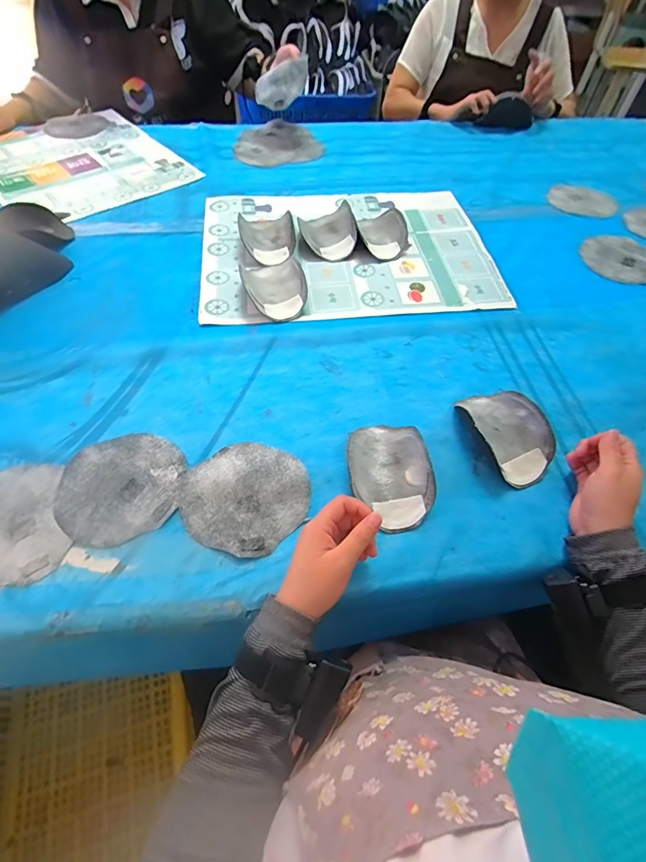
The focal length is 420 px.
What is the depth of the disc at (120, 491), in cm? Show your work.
Endpoints: (57, 491), (178, 491)
Real size ≈ 14.6 cm
Size in the image = 178 − 57 = 121 px
Depth = focal length × real size ÷ size in the image = 420 × 14.6 ÷ 121 = 50.7 cm
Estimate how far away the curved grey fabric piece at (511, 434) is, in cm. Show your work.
Endpoints: (474, 396), (534, 484)
Real size ≈ 13.8 cm
Size in the image = √((534 − 474)² + (484 − 396)²) = 107 px
Depth = focal length × real size ÷ size in the image = 420 × 13.8 ÷ 107 = 54.2 cm
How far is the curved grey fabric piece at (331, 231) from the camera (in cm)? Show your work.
Endpoints: (306, 243), (356, 222)
Real size ≈ 10.2 cm
Size in the image = √((356 − 306)² + (243 − 222)²) = 54 px
Depth = focal length × real size ÷ size in the image = 420 × 10.2 ÷ 54 = 79.3 cm
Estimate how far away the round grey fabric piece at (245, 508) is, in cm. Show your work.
Endpoints: (179, 500), (310, 500)
Real size ≈ 15.6 cm
Size in the image = 310 − 179 = 131 px
Depth = focal length × real size ÷ size in the image = 420 × 15.6 ÷ 131 = 50.0 cm
